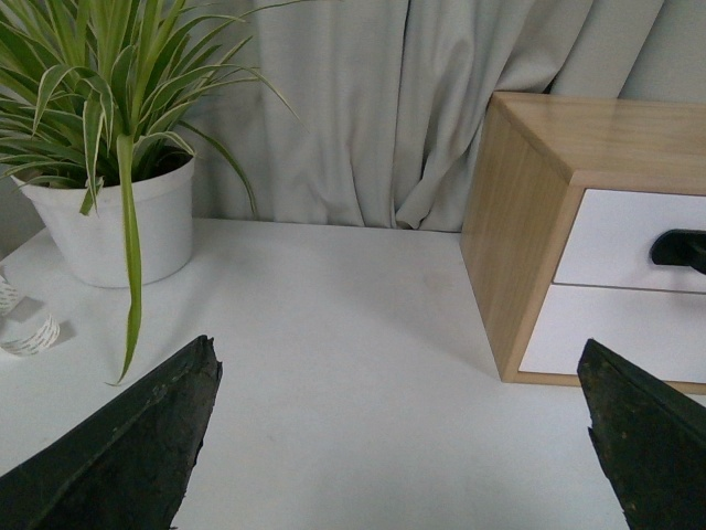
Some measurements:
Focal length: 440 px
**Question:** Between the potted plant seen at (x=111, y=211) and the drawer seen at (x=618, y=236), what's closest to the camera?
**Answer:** drawer

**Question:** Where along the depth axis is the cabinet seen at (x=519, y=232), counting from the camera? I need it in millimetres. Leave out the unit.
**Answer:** 407

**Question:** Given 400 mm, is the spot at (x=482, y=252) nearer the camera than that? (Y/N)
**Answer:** N.

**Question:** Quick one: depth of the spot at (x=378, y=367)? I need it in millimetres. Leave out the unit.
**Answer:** 440

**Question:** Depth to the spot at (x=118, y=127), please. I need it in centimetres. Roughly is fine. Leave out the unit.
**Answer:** 41

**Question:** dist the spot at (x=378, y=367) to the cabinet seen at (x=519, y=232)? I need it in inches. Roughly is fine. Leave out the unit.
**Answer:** 7

